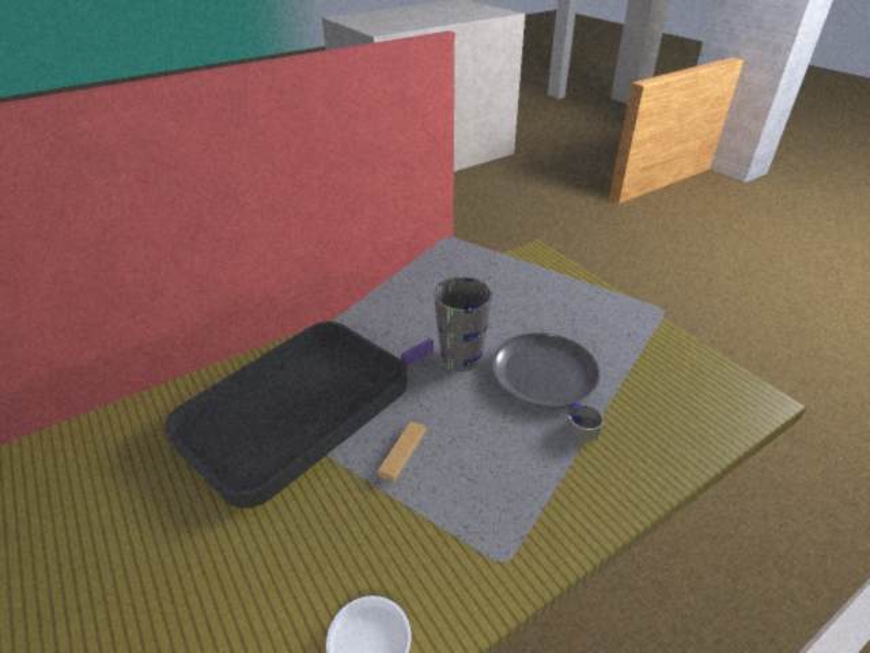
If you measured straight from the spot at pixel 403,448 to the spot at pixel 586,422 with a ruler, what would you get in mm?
Approximately 244 millimeters
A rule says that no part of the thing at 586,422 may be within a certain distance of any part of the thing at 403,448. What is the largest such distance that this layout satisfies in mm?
Approximately 185 millimeters
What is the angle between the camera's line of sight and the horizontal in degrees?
Approximately 39 degrees
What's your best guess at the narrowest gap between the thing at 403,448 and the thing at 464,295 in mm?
Approximately 118 millimeters
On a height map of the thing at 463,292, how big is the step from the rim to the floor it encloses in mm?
Approximately 115 millimeters
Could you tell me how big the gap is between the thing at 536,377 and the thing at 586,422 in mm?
Approximately 11 millimeters
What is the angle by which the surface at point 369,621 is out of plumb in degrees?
Approximately 90 degrees
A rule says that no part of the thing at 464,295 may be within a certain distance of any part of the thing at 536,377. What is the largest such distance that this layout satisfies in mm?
Approximately 17 millimeters
